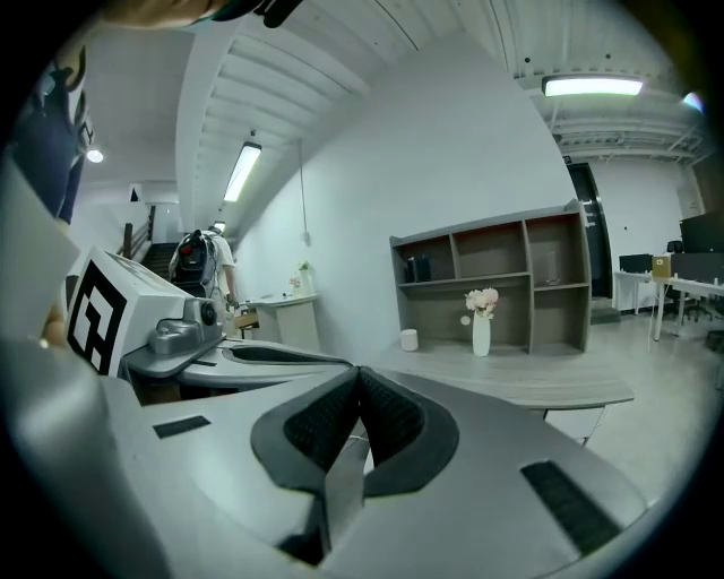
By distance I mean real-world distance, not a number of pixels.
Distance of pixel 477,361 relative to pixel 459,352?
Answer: 11.0 cm.
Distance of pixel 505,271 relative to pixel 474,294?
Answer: 22.6 cm.
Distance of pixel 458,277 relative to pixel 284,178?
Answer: 216.1 cm.
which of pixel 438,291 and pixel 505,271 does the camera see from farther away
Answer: Pixel 438,291.
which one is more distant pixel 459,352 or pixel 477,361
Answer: Pixel 459,352.
